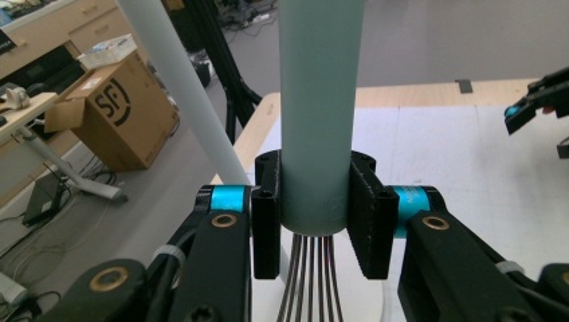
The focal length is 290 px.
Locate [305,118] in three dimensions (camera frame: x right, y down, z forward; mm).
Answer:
(5, -11, 78)

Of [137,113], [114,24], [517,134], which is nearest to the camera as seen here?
[517,134]

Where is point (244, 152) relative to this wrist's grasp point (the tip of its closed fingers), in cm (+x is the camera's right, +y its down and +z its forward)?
(-9.3, -2.5, 50.0)

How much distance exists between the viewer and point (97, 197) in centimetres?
170.6

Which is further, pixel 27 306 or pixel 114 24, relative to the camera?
pixel 114 24

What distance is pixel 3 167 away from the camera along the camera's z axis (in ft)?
4.711

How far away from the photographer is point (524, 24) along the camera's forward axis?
176.7cm

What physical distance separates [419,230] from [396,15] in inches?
106.23

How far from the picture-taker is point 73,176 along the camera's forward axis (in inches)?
66.61

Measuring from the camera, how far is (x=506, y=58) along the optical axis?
1587mm

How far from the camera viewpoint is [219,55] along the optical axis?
52.35 inches

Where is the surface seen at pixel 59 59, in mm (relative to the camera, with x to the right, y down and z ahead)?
(-1632, -734, 2093)

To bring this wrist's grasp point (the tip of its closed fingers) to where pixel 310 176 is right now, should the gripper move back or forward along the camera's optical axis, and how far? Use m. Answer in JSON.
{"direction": "back", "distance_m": 0.032}

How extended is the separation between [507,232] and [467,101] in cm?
29.1

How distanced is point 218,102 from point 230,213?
7.191 ft

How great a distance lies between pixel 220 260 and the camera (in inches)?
2.26

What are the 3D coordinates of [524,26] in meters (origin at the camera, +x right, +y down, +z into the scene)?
(1.449, -0.816, 1.752)

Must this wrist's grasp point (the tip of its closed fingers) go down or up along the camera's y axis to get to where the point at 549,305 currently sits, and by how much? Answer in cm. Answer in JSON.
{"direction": "down", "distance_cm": 1.8}

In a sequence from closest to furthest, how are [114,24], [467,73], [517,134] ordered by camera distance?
[517,134], [467,73], [114,24]

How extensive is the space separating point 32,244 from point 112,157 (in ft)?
1.967

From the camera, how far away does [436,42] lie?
1.894 metres

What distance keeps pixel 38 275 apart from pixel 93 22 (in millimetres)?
1902

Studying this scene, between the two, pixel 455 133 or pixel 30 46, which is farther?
pixel 30 46

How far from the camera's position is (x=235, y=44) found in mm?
2838

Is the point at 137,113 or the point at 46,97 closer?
the point at 46,97

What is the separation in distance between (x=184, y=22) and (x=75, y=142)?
1428 millimetres

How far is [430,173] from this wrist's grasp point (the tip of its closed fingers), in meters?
0.390
